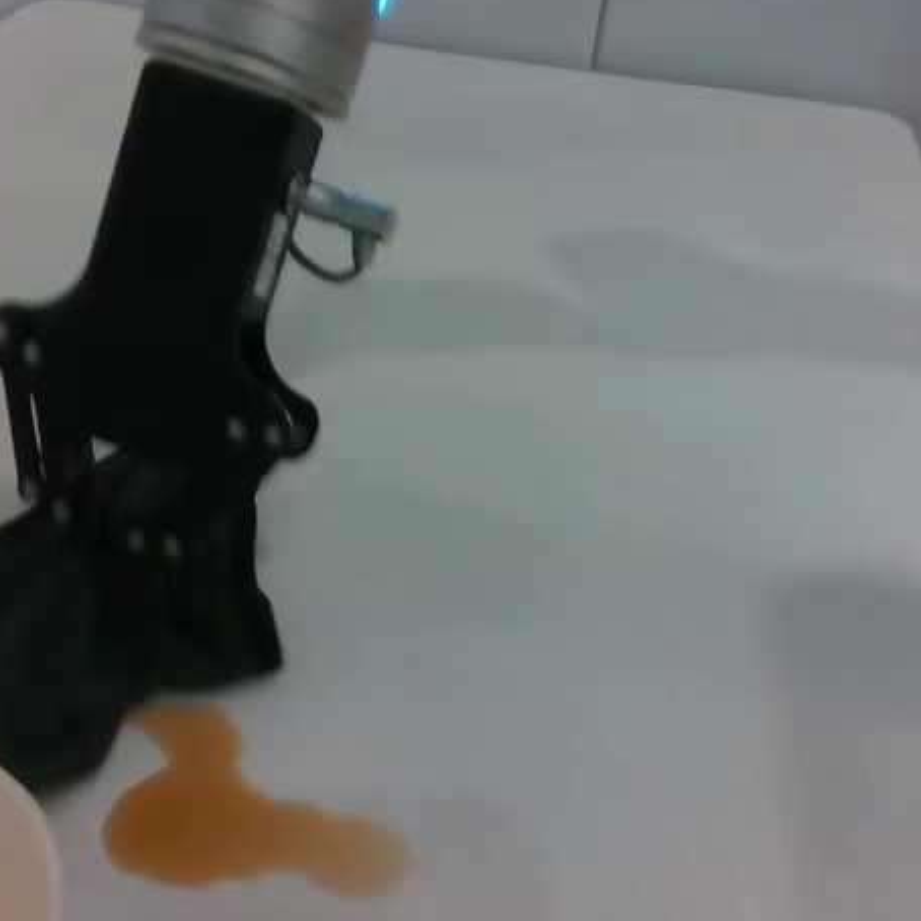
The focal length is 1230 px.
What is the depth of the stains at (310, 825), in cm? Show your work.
Physical span ~ 7.2 cm
Edges: (140, 782), (413, 852)
Span in the image = sqrt((413 - 140)**2 + (852 - 782)**2) = 282 px
Depth = focal length * physical span / span in the image = 1230 * 7.2 / 282 = 31.4 cm
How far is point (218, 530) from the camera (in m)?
0.33
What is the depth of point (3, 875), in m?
0.21
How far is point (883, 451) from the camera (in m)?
0.48
